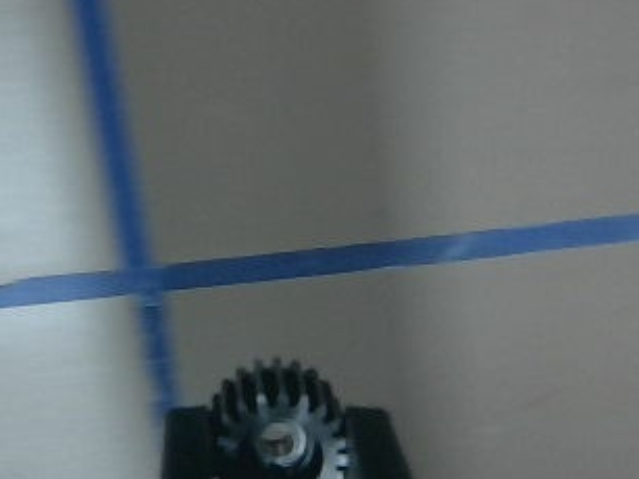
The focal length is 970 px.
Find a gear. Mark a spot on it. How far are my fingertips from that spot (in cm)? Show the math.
Where the fingertips would meet: pixel (276, 468), depth ≈ 16.0 cm
Gear: pixel (282, 446), depth ≈ 14.8 cm
Forward = object depth - fingertip depth = 14.8 - 16.0 = -1.2 cm
Right of the fingertips ≈ 0.0 cm
Down from the fingertips ≈ -0.8 cm
Distance = √(forward² + right² + down²) = √((-1.2)² + 0.0² + (-0.8)²) = 1.4 cm
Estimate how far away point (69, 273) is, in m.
0.316
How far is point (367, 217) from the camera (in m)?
0.313
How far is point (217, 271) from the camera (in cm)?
31.8
